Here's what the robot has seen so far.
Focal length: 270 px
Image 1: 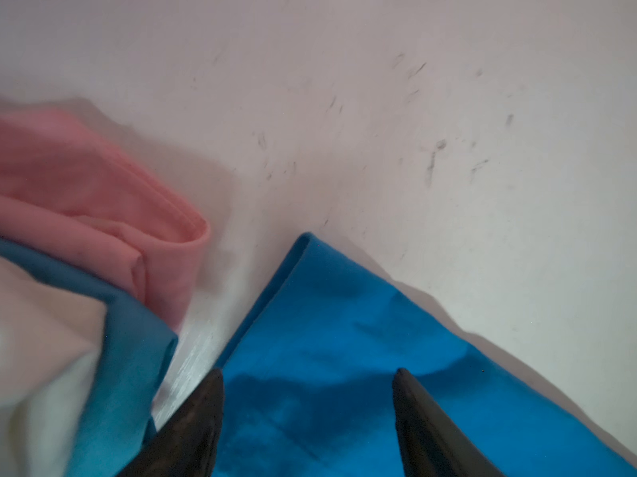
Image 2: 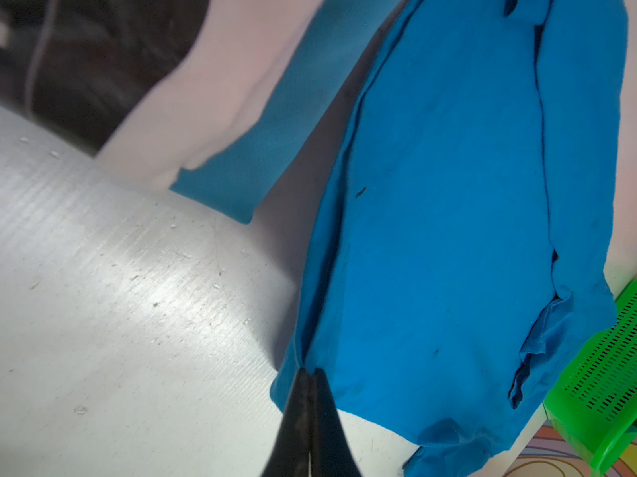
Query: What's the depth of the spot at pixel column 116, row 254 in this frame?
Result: 111 mm
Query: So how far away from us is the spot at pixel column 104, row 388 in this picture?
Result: 129 mm
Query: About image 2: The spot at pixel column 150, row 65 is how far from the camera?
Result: 52 mm
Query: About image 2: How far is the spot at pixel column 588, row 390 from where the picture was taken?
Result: 481 mm
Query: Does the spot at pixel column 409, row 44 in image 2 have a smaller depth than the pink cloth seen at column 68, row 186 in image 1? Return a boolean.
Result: False
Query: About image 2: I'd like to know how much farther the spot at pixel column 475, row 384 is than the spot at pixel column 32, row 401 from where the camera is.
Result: 212 mm
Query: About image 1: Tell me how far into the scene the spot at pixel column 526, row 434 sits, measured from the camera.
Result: 161 mm
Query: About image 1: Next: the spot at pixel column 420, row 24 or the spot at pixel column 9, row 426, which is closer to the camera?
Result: The spot at pixel column 9, row 426
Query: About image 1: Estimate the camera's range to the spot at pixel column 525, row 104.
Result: 149 mm
